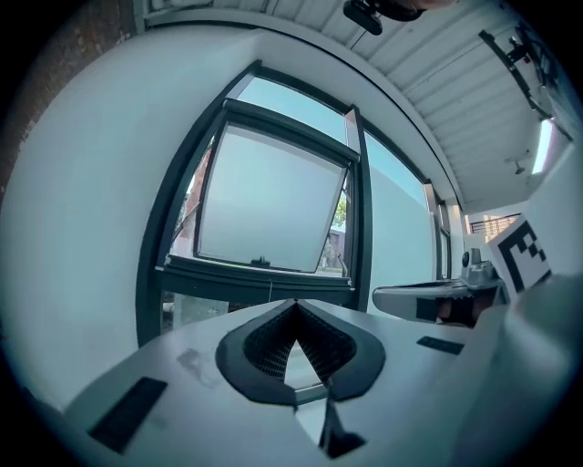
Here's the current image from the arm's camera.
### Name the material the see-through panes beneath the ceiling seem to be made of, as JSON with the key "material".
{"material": "glass"}

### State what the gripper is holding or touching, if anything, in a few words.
Nothing that can be seen

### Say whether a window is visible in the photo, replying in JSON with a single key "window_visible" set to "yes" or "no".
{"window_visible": "yes"}

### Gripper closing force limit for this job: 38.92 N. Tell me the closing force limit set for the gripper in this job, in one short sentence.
The gripper's closing force limit is 38.92 N.

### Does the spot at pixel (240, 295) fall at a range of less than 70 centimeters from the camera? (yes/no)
yes

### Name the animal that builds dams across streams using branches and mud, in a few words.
The beaver

